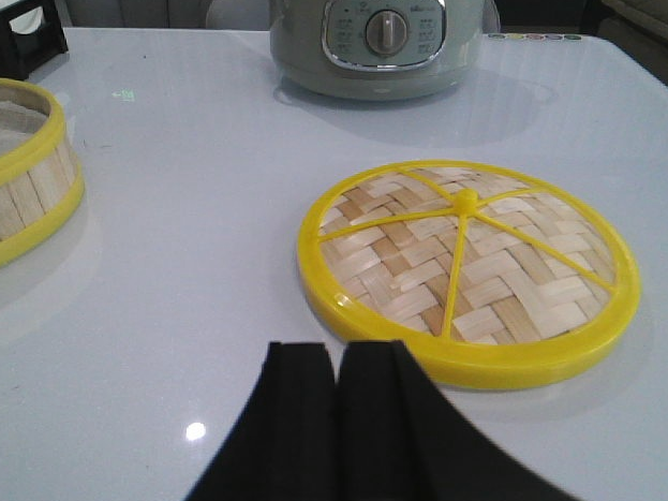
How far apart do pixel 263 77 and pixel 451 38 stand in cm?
23.7

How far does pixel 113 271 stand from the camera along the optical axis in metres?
0.359

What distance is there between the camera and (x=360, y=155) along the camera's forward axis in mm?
496

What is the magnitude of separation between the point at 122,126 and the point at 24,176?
199 mm

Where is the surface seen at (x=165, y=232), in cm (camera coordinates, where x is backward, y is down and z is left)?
(-39.6, -1.4, 12.6)

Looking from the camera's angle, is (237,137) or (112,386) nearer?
(112,386)

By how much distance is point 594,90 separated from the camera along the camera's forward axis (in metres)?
0.626

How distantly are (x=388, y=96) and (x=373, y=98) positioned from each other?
0.016 m

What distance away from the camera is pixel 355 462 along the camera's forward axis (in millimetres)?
80

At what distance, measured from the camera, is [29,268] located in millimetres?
360

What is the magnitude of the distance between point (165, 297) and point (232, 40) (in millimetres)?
552

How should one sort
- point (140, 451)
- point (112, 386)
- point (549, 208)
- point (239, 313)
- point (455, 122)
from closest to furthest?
point (140, 451), point (112, 386), point (239, 313), point (549, 208), point (455, 122)

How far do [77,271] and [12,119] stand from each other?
197mm

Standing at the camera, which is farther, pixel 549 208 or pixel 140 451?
pixel 549 208

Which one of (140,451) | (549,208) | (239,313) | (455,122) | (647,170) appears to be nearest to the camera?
(140,451)

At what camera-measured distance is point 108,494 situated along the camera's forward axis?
0.784 ft

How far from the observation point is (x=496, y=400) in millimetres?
279

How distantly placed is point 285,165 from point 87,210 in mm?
169

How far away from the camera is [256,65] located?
0.686 meters

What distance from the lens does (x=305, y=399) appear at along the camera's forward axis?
9.3cm

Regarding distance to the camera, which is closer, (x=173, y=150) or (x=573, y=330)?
(x=573, y=330)

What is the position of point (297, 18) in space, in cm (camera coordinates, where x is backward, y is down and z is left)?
(-53.6, -23.6, 3.7)

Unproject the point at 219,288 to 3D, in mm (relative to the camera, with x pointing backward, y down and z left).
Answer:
(-347, 25, 75)
